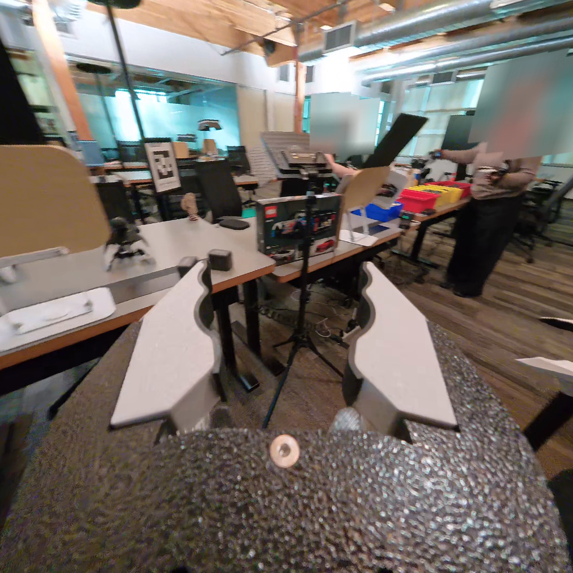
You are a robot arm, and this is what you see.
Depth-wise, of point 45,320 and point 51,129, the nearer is point 45,320.
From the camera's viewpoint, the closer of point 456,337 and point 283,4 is point 456,337.
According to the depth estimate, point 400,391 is 0.07 metres from the camera.
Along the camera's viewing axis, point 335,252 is 1.16 metres out.
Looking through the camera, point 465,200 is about 2.09 metres away.
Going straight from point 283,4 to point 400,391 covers 6.11 metres.
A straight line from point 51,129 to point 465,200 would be 7.16 metres long.
